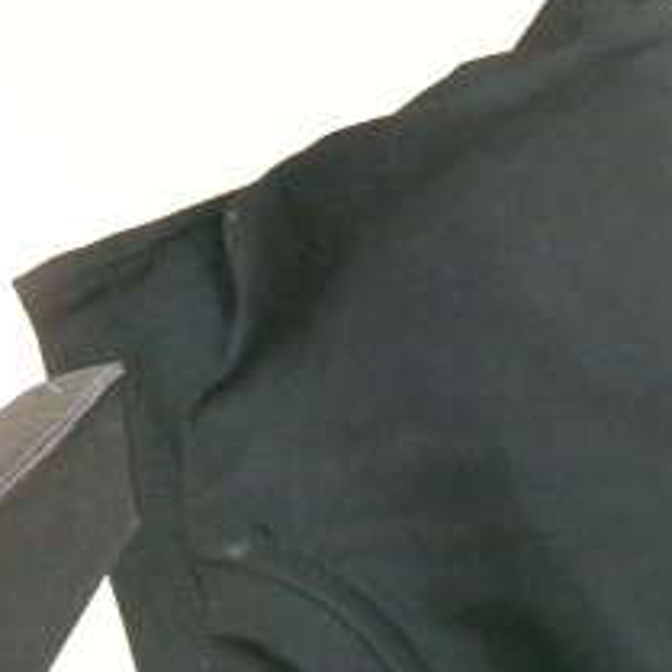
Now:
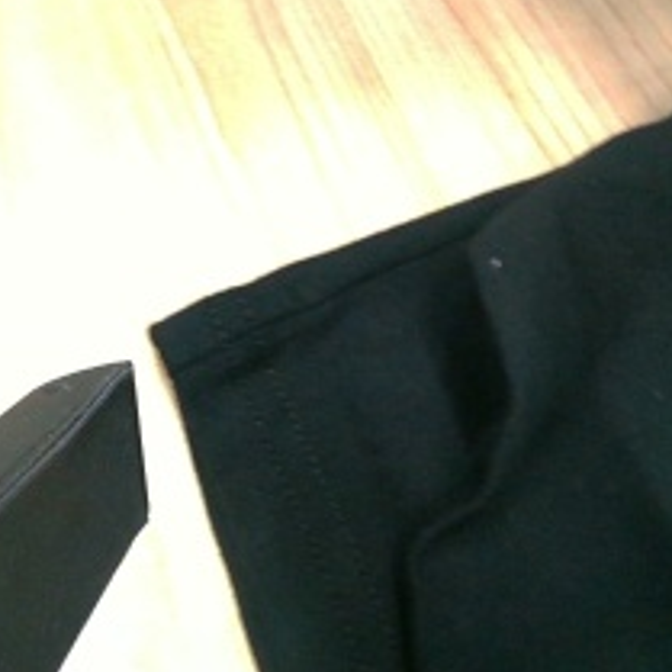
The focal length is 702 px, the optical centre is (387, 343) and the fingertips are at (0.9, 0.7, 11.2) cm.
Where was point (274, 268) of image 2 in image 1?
[104, 236]
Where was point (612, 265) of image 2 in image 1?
[329, 219]
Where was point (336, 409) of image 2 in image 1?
[145, 329]
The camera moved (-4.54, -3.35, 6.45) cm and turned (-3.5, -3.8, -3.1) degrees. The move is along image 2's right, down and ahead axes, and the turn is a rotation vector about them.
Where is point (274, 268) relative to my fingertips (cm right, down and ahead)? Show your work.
In image 1: (104, 236)
Lens distortion: small
With the camera's turn undone = (104, 236) rotated by (3.5, 3.8, 3.1) degrees = (161, 181)
Shift in x = 161 - 274 = -113 px
Pixels from centre = 161 - 387 = -226 px
Depth = (focal length · move right - pixels from centre · move ahead) / shift = (702 · (-4.54) - (-226) · 6.45) / (-113) = (-3187.08 - (-1457.7)) / (-113) = -1729.38 / (-113) = 15.3 cm
Right of the camera = (x - centre x) · depth / focal length = (274 - 387) · 15.3 / 702 = -2.5 cm
Down from the camera = (y - centre y) · depth / focal length = (268 - 343) · 15.3 / 702 = -1.6 cm
From the fingertips = (right, down, depth) - fingertips = (-2.5, -1.6, 15.3) - (0.9, 0.7, 11.2) = (-3.4, -2.3, 4.1) cm
If I closed now, would that point be between the fingertips? no
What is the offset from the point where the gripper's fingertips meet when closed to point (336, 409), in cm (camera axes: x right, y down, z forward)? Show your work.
In image 1: (145, 329)
Lens distortion: small
With the camera's turn undone = (145, 329) rotated by (3.5, 3.8, 3.1) degrees = (197, 275)
Shift in x = 197 - 336 = -139 px
Pixels from centre = 197 - 387 = -190 px
Depth = (focal length · move right - pixels from centre · move ahead) / shift = (702 · (-4.54) - (-190) · 6.45) / (-139) = (-3187.08 - (-1225.5)) / (-139) = -1961.58 / (-139) = 14.1 cm
Right of the camera = (x - centre x) · depth / focal length = (336 - 387) · 14.1 / 702 = -1.0 cm
Down from the camera = (y - centre y) · depth / focal length = (409 - 343) · 14.1 / 702 = 1.3 cm
From the fingertips = (right, down, depth) - fingertips = (-1.0, 1.3, 14.1) - (0.9, 0.7, 11.2) = (-1.9, 0.6, 2.9) cm
If I closed now, would that point be between the fingertips? no
